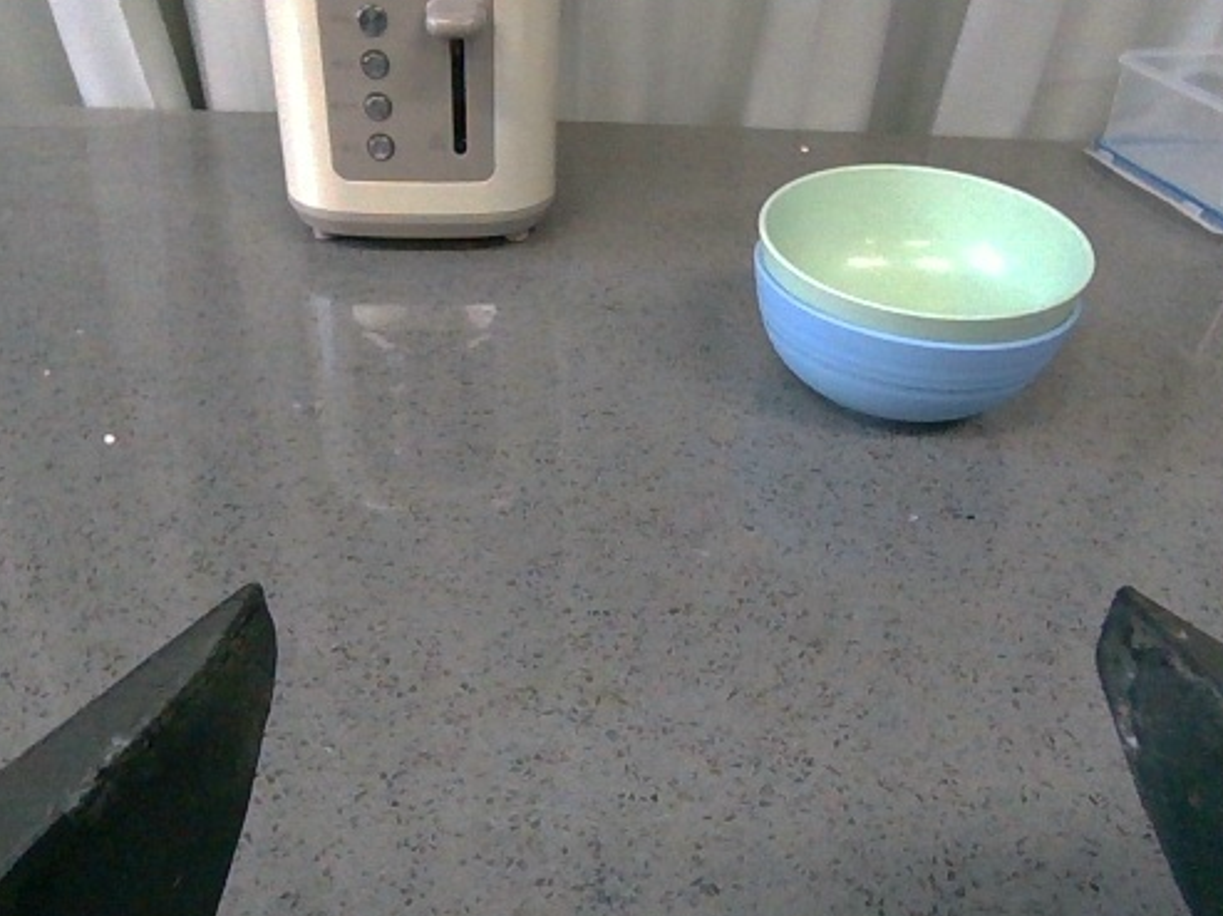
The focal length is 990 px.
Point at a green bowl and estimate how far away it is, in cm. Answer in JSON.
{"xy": [896, 249], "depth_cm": 48.1}
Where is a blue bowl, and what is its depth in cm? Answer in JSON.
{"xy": [891, 376], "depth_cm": 38.5}
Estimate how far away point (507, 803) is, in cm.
26.1
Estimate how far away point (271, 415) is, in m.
0.410
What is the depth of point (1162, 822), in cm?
9.1
